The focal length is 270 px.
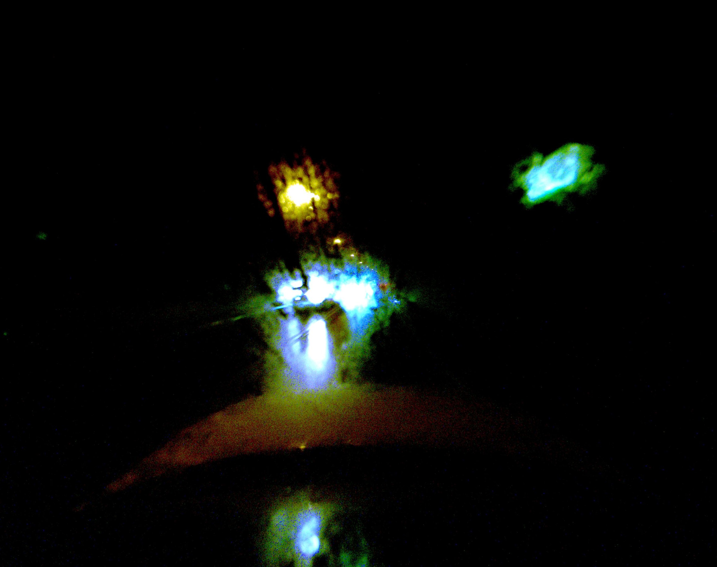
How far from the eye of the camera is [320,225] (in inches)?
601

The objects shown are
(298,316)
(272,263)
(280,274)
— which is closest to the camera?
(298,316)

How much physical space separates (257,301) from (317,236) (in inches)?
245

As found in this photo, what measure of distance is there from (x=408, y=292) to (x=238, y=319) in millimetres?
15716

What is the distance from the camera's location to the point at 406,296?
2417cm

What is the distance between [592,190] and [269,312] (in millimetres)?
14511

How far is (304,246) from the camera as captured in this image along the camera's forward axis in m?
23.1

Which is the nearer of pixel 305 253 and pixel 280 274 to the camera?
pixel 280 274

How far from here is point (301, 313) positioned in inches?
634

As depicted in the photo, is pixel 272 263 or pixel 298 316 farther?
pixel 272 263

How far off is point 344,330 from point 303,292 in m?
7.82

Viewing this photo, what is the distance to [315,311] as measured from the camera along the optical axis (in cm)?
1589

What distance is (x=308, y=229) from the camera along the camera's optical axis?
1712 cm

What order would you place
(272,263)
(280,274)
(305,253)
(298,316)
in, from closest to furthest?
(298,316) < (272,263) < (280,274) < (305,253)

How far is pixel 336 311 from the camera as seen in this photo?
14.9m

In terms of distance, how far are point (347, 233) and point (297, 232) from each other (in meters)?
3.44

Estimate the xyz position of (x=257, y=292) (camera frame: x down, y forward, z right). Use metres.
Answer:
(0.70, 17.30, -6.85)

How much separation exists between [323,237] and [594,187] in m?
17.8

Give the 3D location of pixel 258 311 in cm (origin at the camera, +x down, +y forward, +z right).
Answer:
(153, 1393, -547)

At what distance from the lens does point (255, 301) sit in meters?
17.0

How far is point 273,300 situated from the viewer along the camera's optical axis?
63.5 feet

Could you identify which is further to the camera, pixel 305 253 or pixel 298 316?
pixel 305 253

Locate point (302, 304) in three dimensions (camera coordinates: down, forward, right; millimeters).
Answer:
(1334, 15951, -3653)
